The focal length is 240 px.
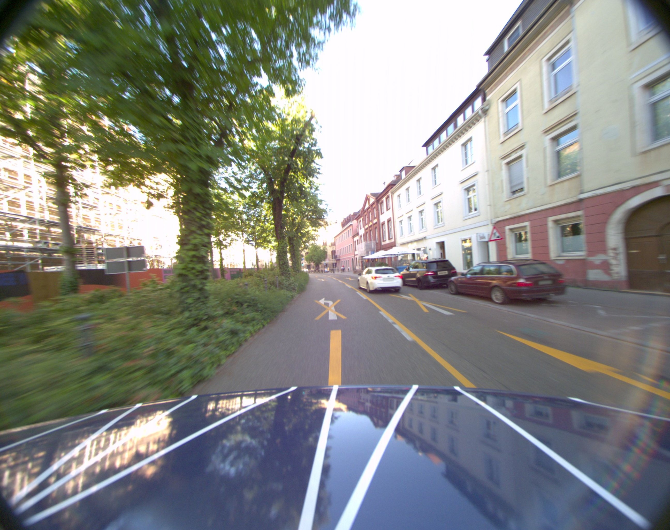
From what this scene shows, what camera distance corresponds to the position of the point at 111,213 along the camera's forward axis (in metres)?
22.4

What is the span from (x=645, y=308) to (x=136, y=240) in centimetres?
3564

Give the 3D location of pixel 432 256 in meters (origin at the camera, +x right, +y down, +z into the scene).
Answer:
(8.57, -0.94, 20.86)

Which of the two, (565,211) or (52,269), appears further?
(52,269)

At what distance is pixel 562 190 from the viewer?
983cm

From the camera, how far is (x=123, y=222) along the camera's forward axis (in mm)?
25123

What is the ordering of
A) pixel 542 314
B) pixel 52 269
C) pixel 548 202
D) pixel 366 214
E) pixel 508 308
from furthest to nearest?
1. pixel 366 214
2. pixel 52 269
3. pixel 548 202
4. pixel 508 308
5. pixel 542 314

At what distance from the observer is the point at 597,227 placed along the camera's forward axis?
28.0 feet

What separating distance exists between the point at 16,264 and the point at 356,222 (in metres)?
46.7

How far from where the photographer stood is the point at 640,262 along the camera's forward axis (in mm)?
7614

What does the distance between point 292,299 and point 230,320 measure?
16.2 ft

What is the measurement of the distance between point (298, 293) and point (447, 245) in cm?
1246

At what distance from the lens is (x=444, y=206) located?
18506 millimetres

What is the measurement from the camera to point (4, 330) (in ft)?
11.6

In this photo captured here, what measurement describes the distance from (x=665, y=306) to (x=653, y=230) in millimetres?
2541

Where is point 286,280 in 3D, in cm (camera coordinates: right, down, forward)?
(-293, 75, 1388)

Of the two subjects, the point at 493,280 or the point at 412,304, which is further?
the point at 412,304

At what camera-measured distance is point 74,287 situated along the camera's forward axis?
767cm

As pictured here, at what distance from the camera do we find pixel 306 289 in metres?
16.7

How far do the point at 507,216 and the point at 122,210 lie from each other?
114 feet

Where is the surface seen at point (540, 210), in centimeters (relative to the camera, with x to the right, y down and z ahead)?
(937, -263, 1081)

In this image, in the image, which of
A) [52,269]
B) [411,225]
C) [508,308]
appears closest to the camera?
[508,308]

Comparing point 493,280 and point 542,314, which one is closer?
point 542,314
